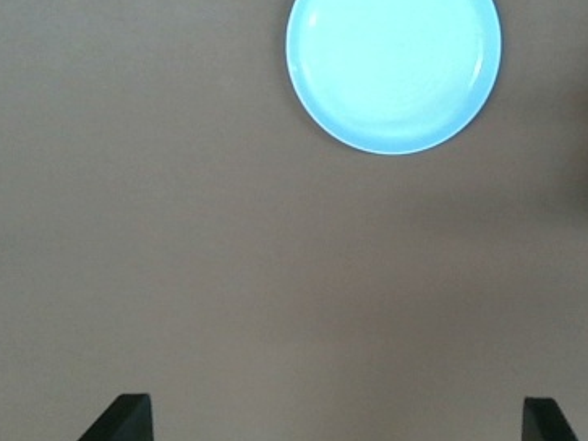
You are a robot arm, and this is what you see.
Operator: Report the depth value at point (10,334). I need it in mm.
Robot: 656
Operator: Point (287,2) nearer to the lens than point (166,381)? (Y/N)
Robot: Y
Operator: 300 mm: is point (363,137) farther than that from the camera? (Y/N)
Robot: Y
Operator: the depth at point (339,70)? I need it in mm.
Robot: 556
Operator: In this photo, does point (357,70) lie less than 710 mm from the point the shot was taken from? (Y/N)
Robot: Y
